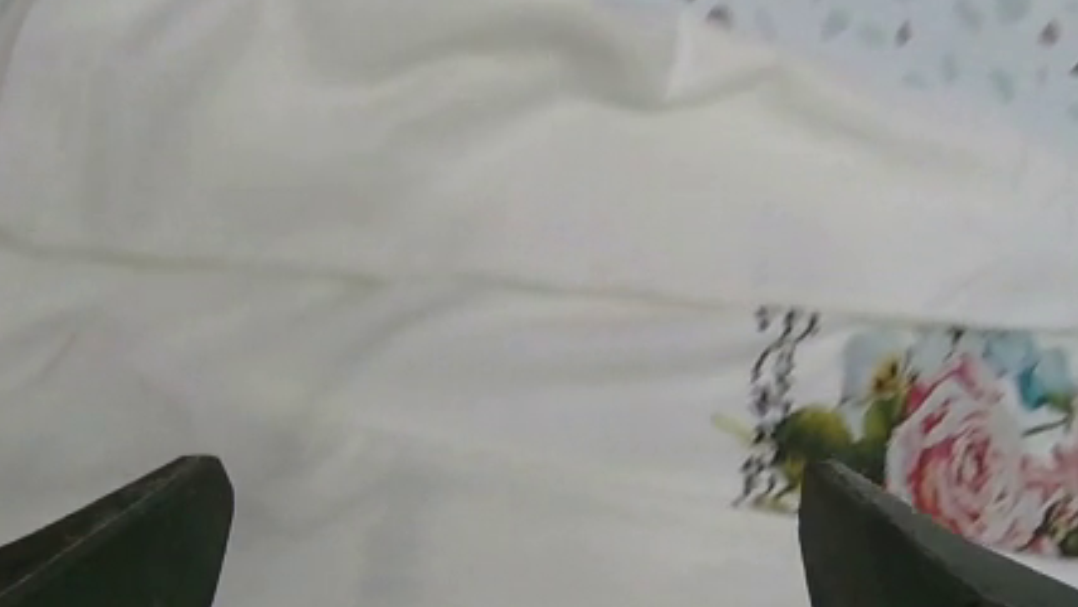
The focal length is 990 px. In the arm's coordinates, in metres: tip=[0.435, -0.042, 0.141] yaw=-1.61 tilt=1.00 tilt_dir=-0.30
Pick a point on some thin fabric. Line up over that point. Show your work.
Thin fabric: pixel (512, 275)
Where the gripper would land: (344, 455)
Gap right in the image ≈ 0.048 m
Gap up in the image ≈ 0.053 m
Image right, in the arm's axes = (cos(yaw), sin(yaw)) = (cos(-1.61), sin(-1.61)) = (-0.039, -0.999)
Image up, in the arm's axes = (-sin(yaw), cos(yaw)) = (0.999, -0.039)
Move = gap right × image right + gap up × image up = 0.048 × (-0.039, -0.999) + 0.053 × (0.999, -0.039) = (0.051, -0.050) m
Target = tip + move = (0.435, -0.042) + (0.051, -0.050) = (0.486, -0.092) m
Length of the move = √(0.051² + (-0.050)²) = 0.071 m
Lined up before the move (within 0.02 m)? 0.071 ≥ 0.02, so no
